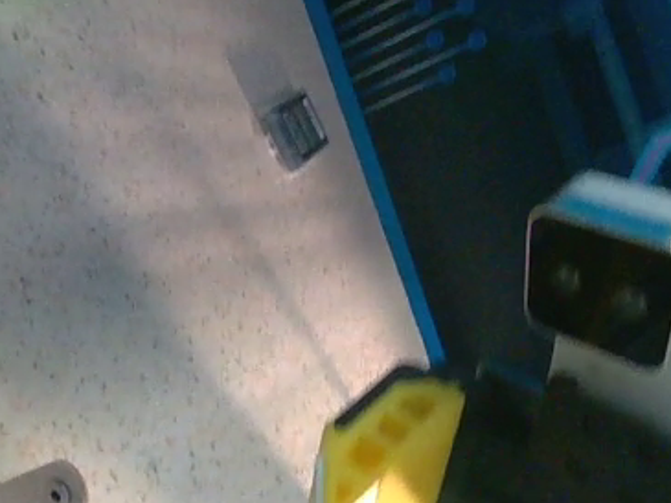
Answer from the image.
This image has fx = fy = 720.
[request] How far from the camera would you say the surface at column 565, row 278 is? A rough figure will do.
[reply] 193 millimetres
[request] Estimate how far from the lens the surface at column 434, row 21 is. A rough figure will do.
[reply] 743 millimetres
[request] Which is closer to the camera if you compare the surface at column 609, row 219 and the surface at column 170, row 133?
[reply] The surface at column 609, row 219
